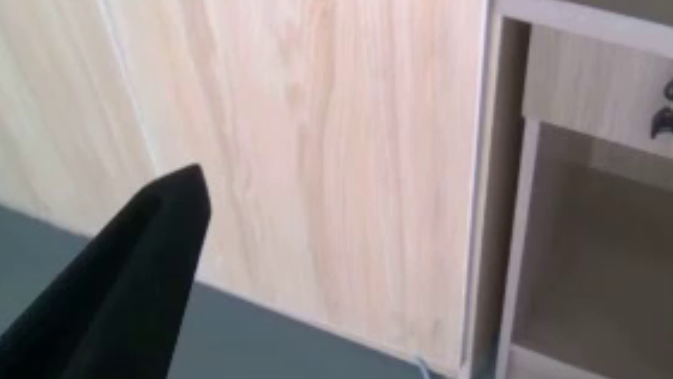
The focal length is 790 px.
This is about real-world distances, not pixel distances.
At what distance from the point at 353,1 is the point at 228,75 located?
0.604ft

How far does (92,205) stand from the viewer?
3.627 feet

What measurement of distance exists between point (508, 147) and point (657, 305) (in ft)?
1.248

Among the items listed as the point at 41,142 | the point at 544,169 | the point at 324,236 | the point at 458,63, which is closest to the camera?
the point at 458,63

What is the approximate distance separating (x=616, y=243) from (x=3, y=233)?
2.987 feet

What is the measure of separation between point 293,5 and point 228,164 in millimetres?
251

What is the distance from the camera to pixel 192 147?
0.915 metres

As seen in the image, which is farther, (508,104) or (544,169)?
(544,169)

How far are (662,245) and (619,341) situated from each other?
0.170 metres

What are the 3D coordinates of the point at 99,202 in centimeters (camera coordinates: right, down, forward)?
(-31.2, 2.1, 109.4)

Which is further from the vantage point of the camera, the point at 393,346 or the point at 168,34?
the point at 393,346

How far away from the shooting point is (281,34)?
0.742 meters

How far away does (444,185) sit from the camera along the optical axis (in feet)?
2.548

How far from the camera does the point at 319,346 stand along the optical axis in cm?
110.7

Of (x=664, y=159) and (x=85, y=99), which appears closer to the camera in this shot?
(x=85, y=99)

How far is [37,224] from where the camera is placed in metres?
1.254

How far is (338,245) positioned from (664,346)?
43.4 cm

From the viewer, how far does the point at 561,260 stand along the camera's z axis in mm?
1041

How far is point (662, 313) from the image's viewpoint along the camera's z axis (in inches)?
38.47

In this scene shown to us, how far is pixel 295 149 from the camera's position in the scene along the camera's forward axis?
2.750 feet

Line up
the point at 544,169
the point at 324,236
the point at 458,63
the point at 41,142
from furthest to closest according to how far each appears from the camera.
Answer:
the point at 41,142, the point at 324,236, the point at 544,169, the point at 458,63

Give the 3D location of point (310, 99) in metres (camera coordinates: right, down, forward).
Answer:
(-0.023, -0.086, 0.780)

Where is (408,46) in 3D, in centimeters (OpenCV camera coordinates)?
(6.4, -12.2, 68.4)
